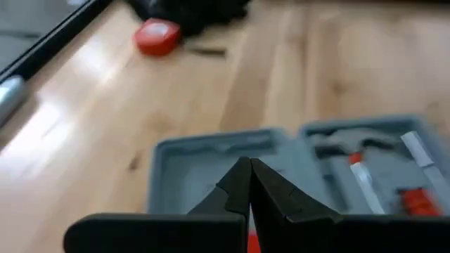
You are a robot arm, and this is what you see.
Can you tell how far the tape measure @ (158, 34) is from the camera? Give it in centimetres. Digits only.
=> 32.2
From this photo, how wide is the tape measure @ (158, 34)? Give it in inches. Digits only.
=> 2.4
